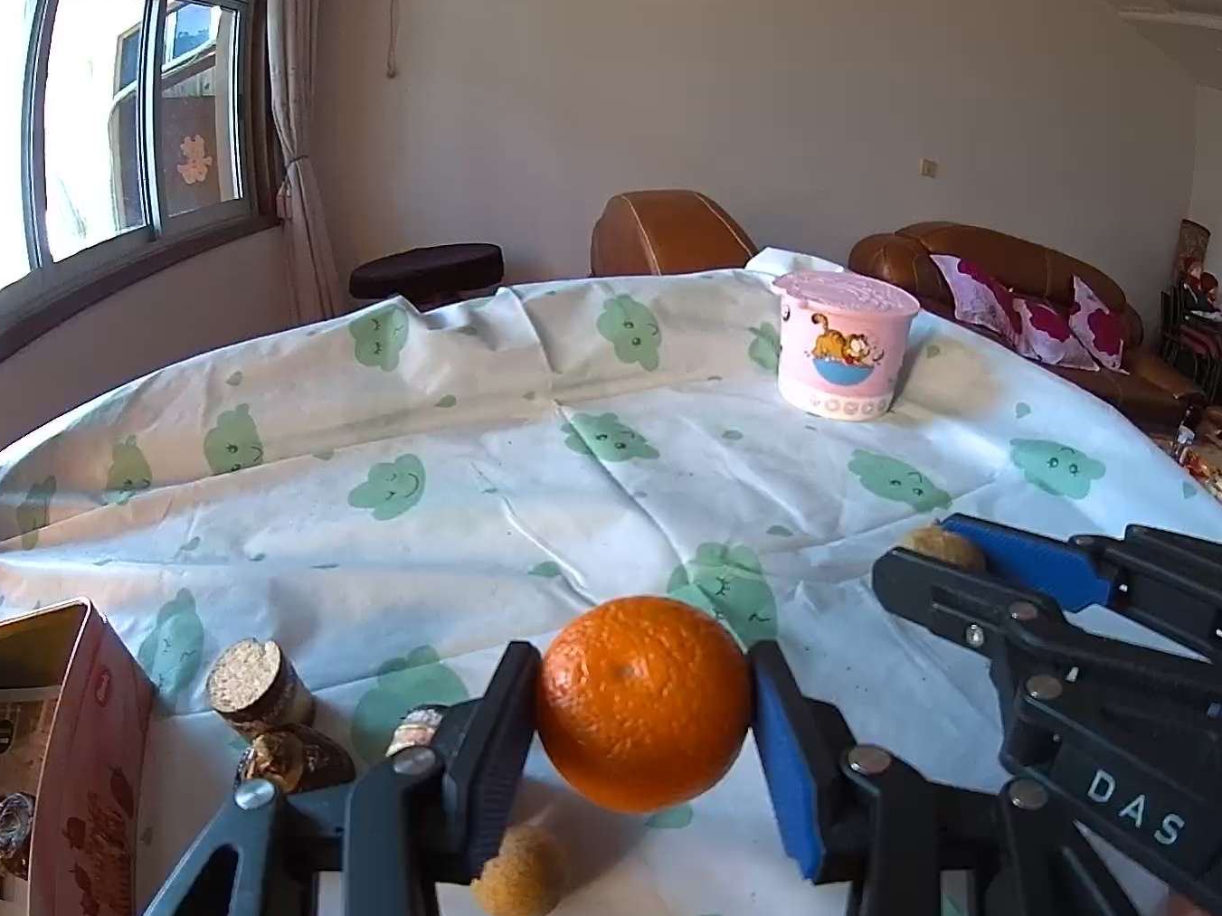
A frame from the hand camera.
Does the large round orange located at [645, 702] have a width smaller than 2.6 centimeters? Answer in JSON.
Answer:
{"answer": false}
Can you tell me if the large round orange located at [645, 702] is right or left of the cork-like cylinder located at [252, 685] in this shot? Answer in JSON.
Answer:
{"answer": "right"}
